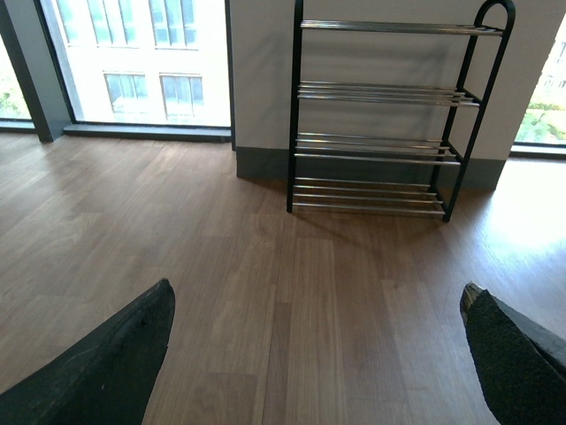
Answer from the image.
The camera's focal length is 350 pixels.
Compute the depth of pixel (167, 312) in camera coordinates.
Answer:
The camera is 0.095 metres from pixel (167, 312).
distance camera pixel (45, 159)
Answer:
It's 1.396 metres away.
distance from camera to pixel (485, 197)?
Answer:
Its depth is about 1.157 metres.
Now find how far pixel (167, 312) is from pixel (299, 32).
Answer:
Approximately 0.890 metres.
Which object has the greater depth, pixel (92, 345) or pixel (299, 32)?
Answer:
The more distant is pixel (299, 32).
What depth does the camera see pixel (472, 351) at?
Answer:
Roughly 0.092 metres.
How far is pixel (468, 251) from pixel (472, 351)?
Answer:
Around 0.927 metres.
